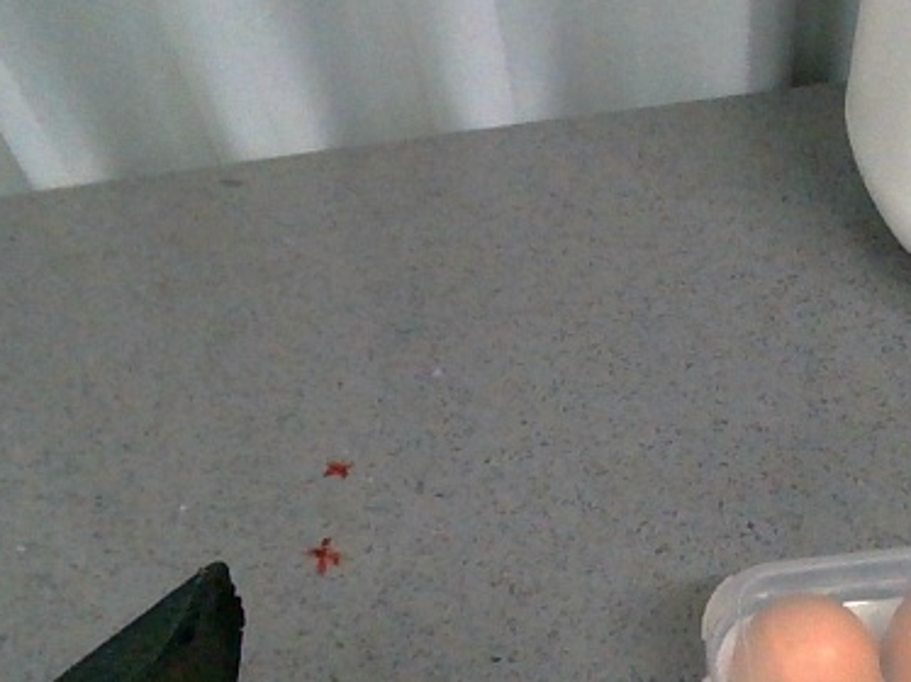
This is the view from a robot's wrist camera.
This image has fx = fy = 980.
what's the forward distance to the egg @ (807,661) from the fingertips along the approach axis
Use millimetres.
approximately 114 millimetres

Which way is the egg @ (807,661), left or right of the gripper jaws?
right

